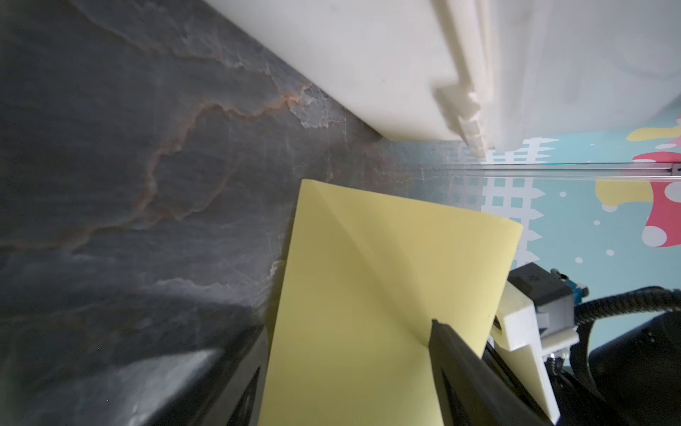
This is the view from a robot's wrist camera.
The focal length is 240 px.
Input: Work out how much the end effector should move sideways and vertically to point at the yellow sheet located at [393, 262]. [meters]
Output: right: 0.020; up: 0.026
Input: how far forward along the tool axis is the yellow sheet located at [393, 262] relative to the finger tips
[meters] Leave out the unit.
Output: 0.015
